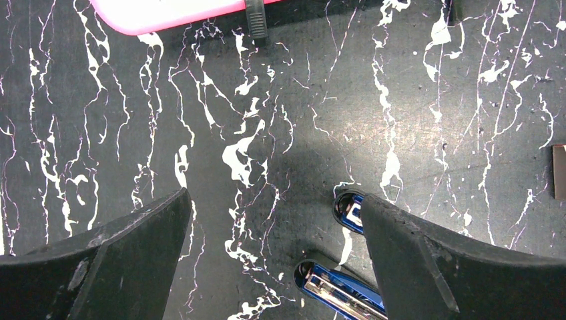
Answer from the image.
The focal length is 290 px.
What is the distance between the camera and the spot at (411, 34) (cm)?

22.1cm

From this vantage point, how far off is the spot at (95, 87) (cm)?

27.0cm

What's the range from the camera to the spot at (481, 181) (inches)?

8.5in

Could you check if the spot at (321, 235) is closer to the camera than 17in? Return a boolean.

true

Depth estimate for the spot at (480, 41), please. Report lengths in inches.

8.4in

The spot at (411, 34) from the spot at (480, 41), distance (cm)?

4.9cm

